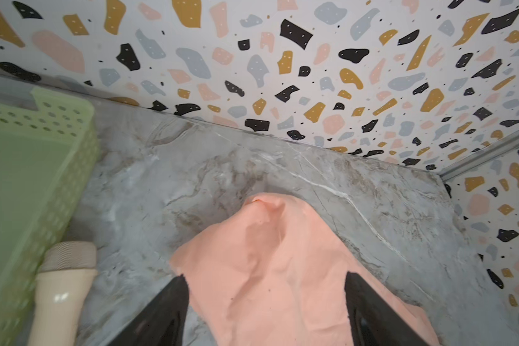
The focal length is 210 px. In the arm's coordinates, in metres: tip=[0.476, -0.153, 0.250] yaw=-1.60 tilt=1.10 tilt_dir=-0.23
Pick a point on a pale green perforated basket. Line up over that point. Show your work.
Pale green perforated basket: pixel (35, 150)
Going straight down, the gripper lands at: (203, 310)
Offset right in the image ≈ -0.247 m
Offset up in the image ≈ 0.172 m
Image right, in the arm's axes = (cos(yaw), sin(yaw)) = (cos(-1.60), sin(-1.60)) = (-0.029, -1.000)
Image up, in the arm's axes = (-sin(yaw), cos(yaw)) = (1.000, -0.029)
Move = offset right × image right + offset up × image up = -0.247 × (-0.029, -1.000) + 0.172 × (1.000, -0.029) = (0.179, 0.242) m
Goal = tip + move = (0.476, -0.153) + (0.179, 0.242) = (0.655, 0.089) m
Distance to move = √(0.179² + 0.242²) = 0.301 m
Lined up before the move (within 0.02 m)? 0.301 ≥ 0.02, so no
